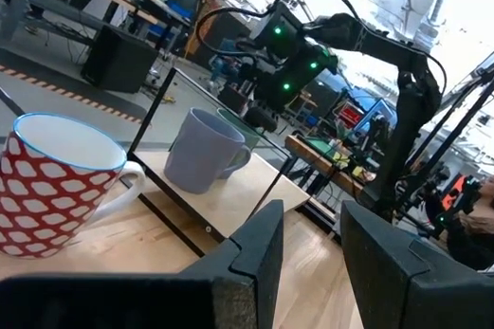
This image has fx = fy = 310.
In the direction the gripper is pointing, how far off is the white handle at pixel (117, 205)? Answer: 17.7 centimetres
What lateral correction lines the TCP up with the lavender-blue mug at pixel (209, 142)? Answer: left by 11.5 centimetres
Could you tell me how far to the left or right the white handle at pixel (117, 205) is from the fingers? Answer: left by 18.4 centimetres
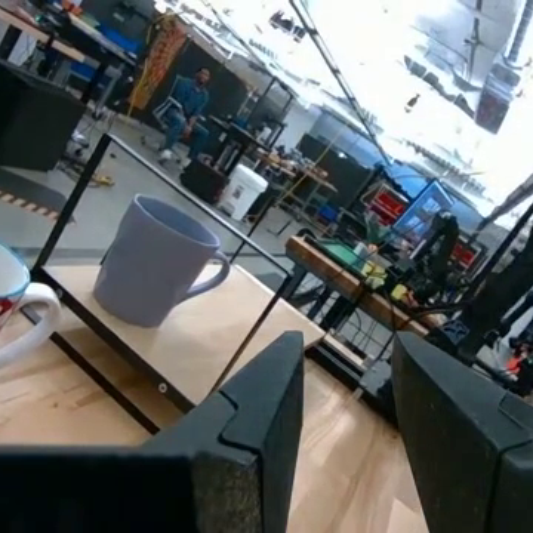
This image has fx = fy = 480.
In the direction the gripper is pointing, how far off is the white handle at pixel (39, 295)? Answer: 17.2 centimetres
What lateral correction lines the TCP up with the white handle at pixel (39, 295)? Answer: left by 17.7 centimetres
Could you tell me how far to the left or right the lavender-blue mug at pixel (165, 245) is from the fingers? Answer: left by 13.2 centimetres
